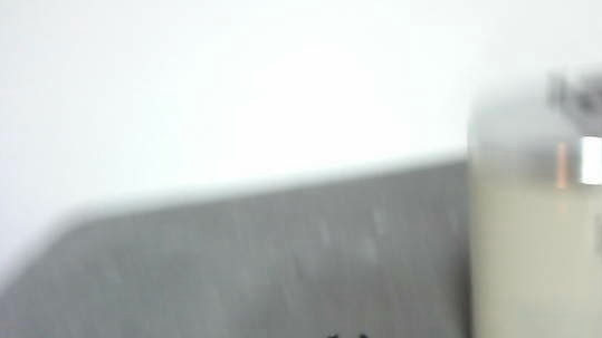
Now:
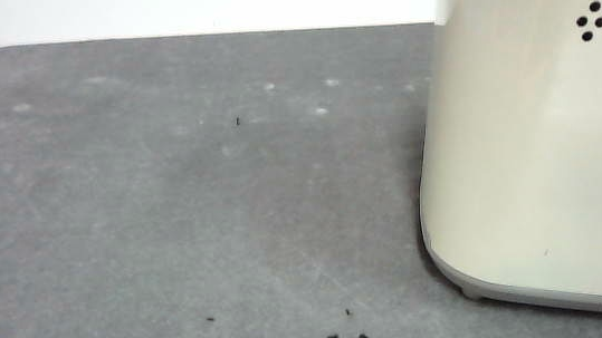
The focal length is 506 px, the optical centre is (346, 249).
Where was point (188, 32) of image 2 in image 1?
[251, 187]
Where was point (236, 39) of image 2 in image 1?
[293, 191]
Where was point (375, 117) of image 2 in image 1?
[424, 259]
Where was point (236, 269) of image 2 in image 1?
out of view
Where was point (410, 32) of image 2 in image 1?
[449, 175]
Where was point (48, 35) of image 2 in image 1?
[132, 197]
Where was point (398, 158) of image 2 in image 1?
[449, 299]
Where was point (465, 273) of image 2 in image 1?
out of view
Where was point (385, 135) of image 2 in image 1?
[435, 276]
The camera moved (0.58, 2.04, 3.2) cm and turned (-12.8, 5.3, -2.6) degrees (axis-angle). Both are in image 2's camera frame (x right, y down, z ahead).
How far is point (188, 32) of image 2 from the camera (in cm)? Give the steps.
In image 1: (251, 187)
Lens distortion: small
Without the rotation = (251, 187) rotated by (12.8, -5.3, 2.6) degrees = (200, 58)
Shift in y = 58 - 32 = 26 px
Pixels from centre = 58 - 249 = -191 px
Depth = (focal length * move down - pixels from centre * move ahead) / shift = (506 * 2.04 - (-191) * 3.2) / 26 = (1032.24 - (-611.2)) / 26 = 1643.44 / 26 = 63.2 cm
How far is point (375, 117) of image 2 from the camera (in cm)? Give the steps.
In image 1: (424, 259)
Lens distortion: small
Without the rotation = (424, 259) rotated by (12.8, -5.3, 2.6) degrees = (380, 147)
Shift in y = 147 - 117 = 30 px
Pixels from centre = 147 - 249 = -102 px
Depth = (focal length * move down - pixels from centre * move ahead) / shift = (506 * 2.04 - (-102) * 3.2) / 30 = (1032.24 - (-326.4)) / 30 = 1358.64 / 30 = 45.3 cm
